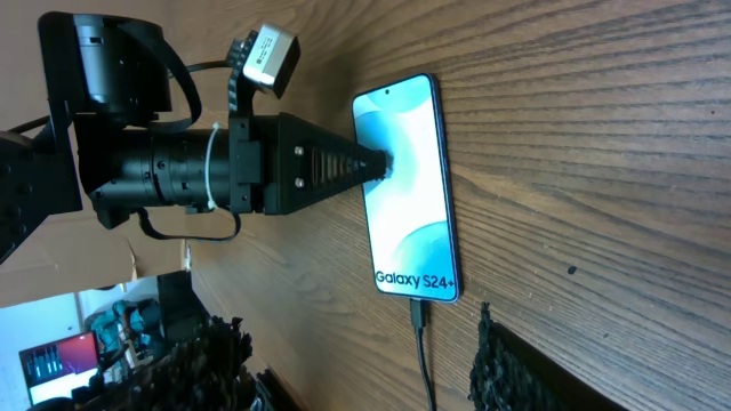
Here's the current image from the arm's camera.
the phone at (409, 206) side relative to gripper (left/right)	right
